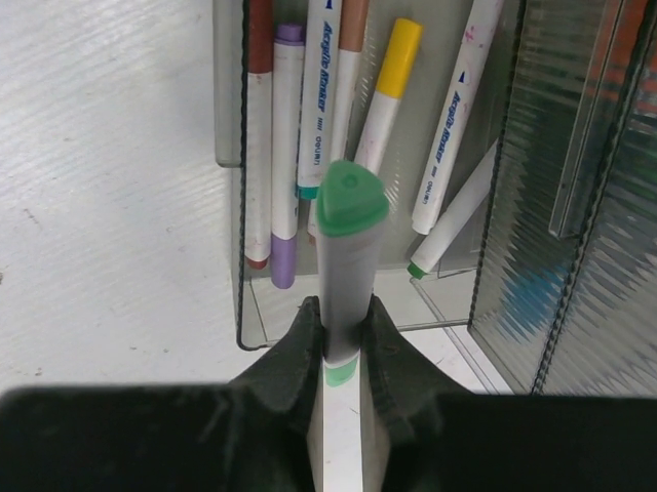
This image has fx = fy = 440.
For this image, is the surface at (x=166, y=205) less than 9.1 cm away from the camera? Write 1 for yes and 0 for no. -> 0
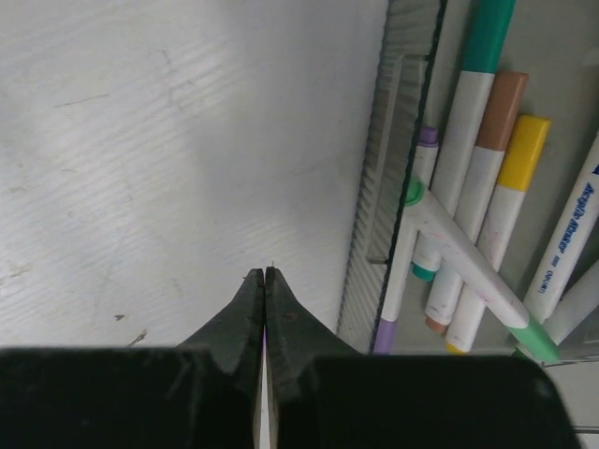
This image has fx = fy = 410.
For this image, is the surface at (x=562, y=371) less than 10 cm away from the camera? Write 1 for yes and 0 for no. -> 0
